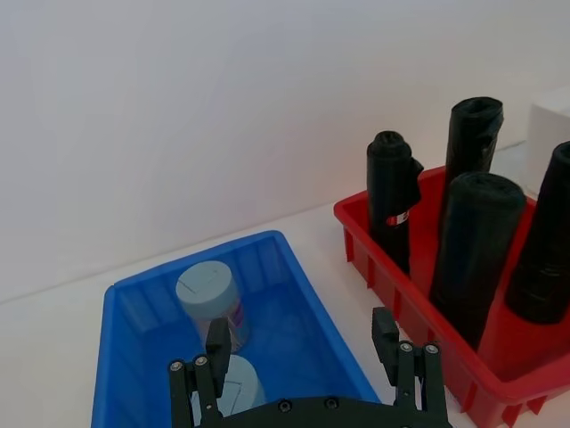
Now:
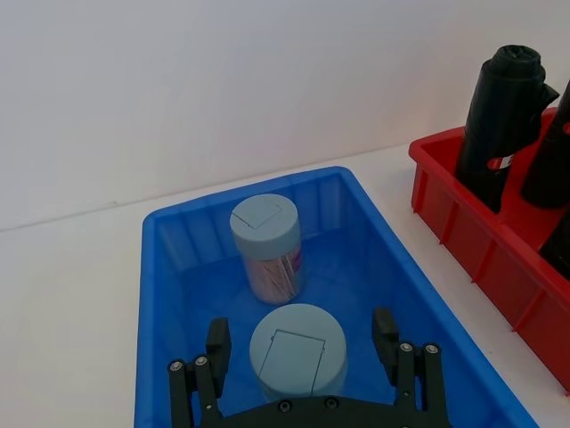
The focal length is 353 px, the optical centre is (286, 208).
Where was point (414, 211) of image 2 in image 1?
[348, 260]
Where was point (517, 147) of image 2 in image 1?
[405, 207]
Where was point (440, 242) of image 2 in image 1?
[368, 287]
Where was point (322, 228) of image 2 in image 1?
[268, 283]
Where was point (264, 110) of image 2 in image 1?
[213, 183]
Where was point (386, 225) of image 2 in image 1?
[306, 279]
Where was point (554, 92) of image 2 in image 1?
[420, 165]
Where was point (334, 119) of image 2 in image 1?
[277, 185]
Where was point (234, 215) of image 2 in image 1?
[180, 282]
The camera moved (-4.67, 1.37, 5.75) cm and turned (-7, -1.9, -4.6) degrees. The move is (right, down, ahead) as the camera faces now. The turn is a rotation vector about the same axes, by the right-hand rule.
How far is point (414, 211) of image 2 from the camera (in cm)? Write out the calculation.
Match in image 1: (348, 260)
Lens distortion: small
Corrected for the turn = (348, 260) rotated by (7, 1.9, 4.6) degrees = (357, 222)
Parallax in x = 357 - 414 = -57 px
Pixels from centre = 357 - 286 = 71 px
Depth = (focal length * move right - pixels from centre * move ahead) / parallax = (353 * (-4.67) - 71 * 5.75) / (-57) = (-1648.51 - 408.25) / (-57) = -2056.76 / (-57) = 36.1 cm
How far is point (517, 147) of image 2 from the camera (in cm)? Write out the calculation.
Match in image 1: (405, 207)
Lens distortion: small
Corrected for the turn = (405, 207) rotated by (7, 1.9, 4.6) degrees = (420, 174)
Parallax in x = 420 - 517 = -97 px
Pixels from centre = 420 - 286 = 134 px
Depth = (focal length * move right - pixels from centre * move ahead) / parallax = (353 * (-4.67) - 134 * 5.75) / (-97) = (-1648.51 - 770.5) / (-97) = -2419.01 / (-97) = 24.9 cm
